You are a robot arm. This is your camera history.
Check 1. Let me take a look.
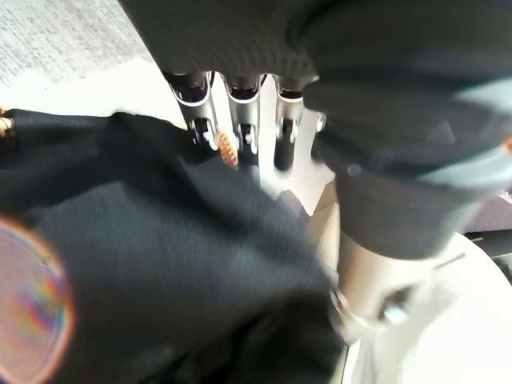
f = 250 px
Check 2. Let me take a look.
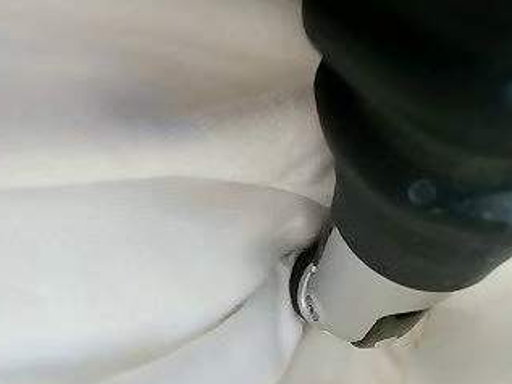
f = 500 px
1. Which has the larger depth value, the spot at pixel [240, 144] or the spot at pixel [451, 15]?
the spot at pixel [240, 144]
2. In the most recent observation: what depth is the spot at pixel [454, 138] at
2.3 inches
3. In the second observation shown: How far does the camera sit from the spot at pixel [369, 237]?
2.9 inches
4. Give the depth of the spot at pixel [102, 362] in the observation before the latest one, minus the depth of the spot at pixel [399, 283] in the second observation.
2.3 inches
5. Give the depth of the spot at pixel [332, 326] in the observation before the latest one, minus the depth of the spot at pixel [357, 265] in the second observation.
2.0 inches
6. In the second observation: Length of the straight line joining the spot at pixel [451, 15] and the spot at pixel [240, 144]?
1.3 inches
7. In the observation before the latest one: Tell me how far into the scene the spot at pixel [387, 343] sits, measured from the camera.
13.7 inches
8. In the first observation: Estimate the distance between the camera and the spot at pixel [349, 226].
3.1 inches
